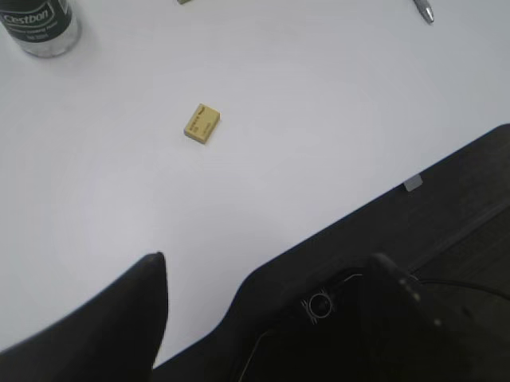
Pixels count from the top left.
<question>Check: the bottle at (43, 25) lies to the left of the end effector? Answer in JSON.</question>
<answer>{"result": true}</answer>
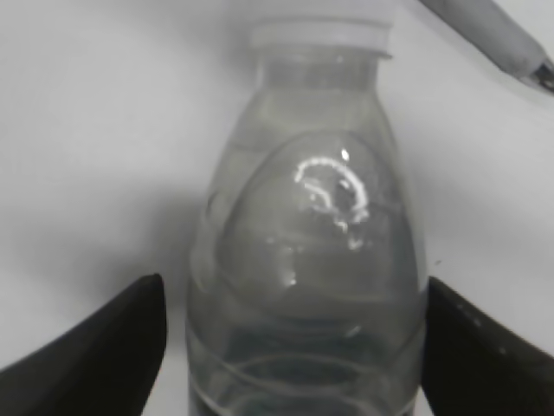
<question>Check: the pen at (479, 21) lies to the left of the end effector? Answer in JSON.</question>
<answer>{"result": false}</answer>
